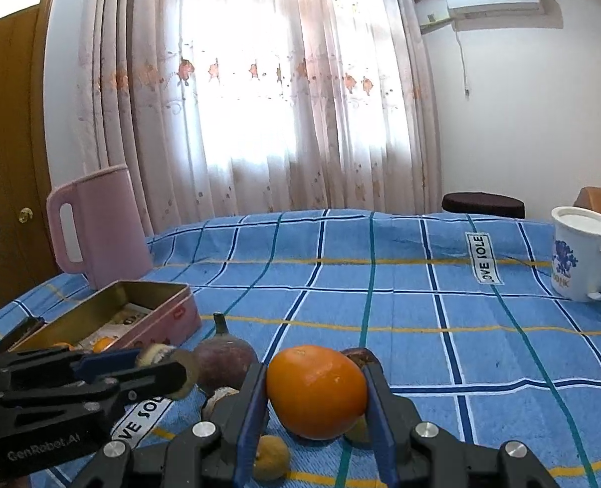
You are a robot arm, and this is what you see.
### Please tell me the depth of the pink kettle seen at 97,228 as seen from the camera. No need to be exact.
The camera is separated from the pink kettle seen at 97,228 by 18 inches.

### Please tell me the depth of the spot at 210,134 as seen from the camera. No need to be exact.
The camera is separated from the spot at 210,134 by 47 inches.

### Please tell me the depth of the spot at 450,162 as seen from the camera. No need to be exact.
The camera is separated from the spot at 450,162 by 91 inches.

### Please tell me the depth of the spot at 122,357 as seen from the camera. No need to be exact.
The camera is separated from the spot at 122,357 by 6 inches.

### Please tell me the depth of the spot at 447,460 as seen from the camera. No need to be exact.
The camera is separated from the spot at 447,460 by 2 inches.

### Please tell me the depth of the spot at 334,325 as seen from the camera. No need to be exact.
The camera is separated from the spot at 334,325 by 11 inches.

